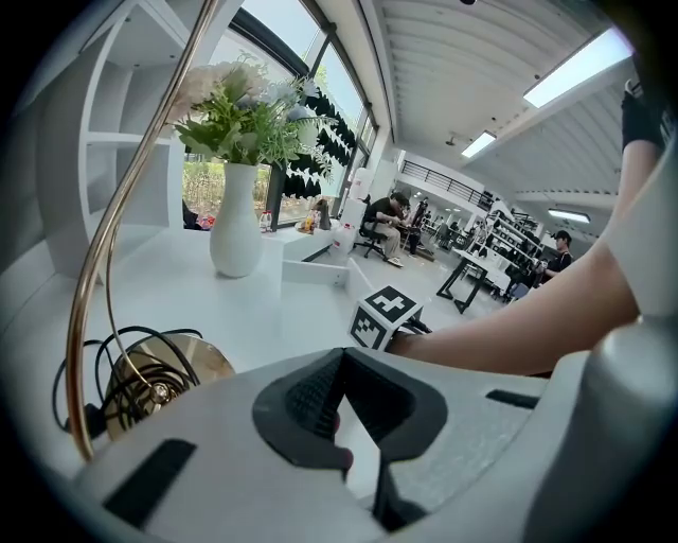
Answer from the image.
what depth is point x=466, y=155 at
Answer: 2.4 m or so.
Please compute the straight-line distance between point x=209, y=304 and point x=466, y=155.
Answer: I get 4.3 m.
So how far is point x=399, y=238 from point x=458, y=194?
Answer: That's roughly 3.1 m.
